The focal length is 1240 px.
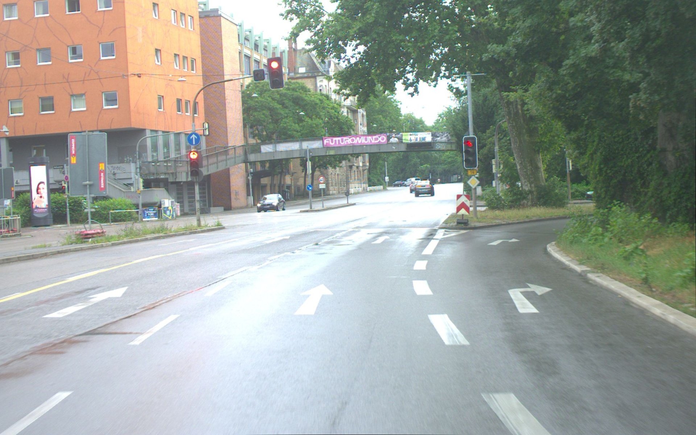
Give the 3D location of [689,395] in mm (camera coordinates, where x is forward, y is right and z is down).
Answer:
(9272, 2566, 1354)

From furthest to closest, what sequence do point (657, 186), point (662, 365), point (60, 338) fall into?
point (657, 186), point (60, 338), point (662, 365)

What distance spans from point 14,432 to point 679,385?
5054 mm

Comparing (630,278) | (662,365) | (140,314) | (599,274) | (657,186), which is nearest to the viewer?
(662,365)

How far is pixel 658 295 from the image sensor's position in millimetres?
16600

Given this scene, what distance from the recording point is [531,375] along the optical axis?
10364 mm

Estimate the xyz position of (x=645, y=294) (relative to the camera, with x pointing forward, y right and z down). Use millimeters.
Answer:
(16903, 4085, 1096)

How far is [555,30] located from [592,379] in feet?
68.7

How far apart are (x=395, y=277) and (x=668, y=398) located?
12.9 meters

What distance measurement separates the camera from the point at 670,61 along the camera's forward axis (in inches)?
886

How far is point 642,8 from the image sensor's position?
23.6m

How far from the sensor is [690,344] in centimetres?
1233

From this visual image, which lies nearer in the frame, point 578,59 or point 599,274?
point 599,274

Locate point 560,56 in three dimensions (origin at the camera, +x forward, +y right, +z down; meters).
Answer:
(31.03, 5.38, -3.90)

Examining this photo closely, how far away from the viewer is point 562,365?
10.8 meters

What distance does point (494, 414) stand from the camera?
8.57 meters

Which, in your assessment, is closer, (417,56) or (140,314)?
(140,314)

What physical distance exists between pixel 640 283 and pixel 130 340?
908 cm

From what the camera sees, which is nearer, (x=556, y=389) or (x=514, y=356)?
(x=556, y=389)

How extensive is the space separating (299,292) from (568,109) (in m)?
14.4

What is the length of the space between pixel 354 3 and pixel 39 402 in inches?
1924

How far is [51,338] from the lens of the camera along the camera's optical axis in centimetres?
1330

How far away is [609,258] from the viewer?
2332 centimetres
